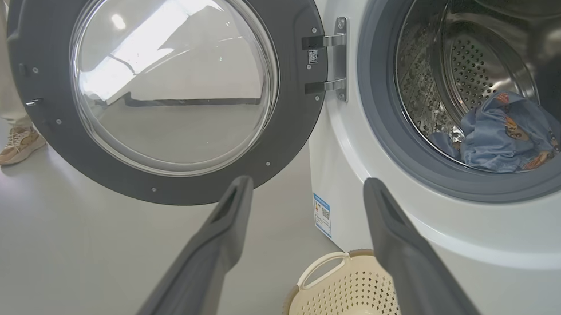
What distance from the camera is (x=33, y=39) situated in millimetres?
396

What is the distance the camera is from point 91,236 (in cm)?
85.8

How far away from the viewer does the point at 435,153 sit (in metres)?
0.482

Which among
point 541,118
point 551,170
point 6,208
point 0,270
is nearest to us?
point 551,170

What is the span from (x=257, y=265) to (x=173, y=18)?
568mm

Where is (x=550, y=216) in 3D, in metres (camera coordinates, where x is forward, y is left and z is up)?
(0.287, -0.303, -0.067)

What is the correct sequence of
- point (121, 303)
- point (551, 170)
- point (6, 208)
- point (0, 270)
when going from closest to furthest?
point (551, 170)
point (121, 303)
point (0, 270)
point (6, 208)

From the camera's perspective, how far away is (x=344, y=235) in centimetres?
65.7

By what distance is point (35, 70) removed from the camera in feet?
1.345

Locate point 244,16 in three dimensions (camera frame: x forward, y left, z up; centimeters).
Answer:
(42.2, 5.4, 21.0)

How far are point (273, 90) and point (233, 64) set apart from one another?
79 millimetres

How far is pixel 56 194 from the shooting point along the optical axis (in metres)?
1.109

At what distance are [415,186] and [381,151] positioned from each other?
85mm

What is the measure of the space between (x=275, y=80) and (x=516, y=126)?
15.10 inches

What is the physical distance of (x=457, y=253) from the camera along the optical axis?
1.279 ft

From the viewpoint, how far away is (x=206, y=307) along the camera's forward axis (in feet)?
0.217

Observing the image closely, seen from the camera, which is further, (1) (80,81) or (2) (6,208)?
(2) (6,208)

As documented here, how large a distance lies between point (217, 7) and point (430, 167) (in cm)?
39.7

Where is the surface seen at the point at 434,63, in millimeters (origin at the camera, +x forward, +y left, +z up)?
(707, -399, 248)

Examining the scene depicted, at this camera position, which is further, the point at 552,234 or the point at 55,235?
the point at 55,235

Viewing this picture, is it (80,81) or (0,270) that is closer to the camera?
(80,81)

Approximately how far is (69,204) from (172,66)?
0.917 metres

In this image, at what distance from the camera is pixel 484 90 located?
0.645 metres
